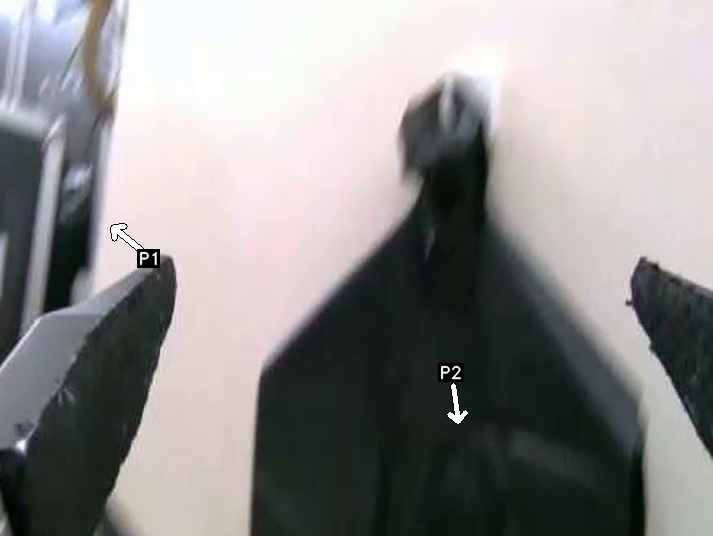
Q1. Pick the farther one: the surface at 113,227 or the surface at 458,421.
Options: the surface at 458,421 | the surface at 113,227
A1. the surface at 113,227

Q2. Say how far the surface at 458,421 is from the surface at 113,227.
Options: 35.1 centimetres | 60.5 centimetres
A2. 60.5 centimetres

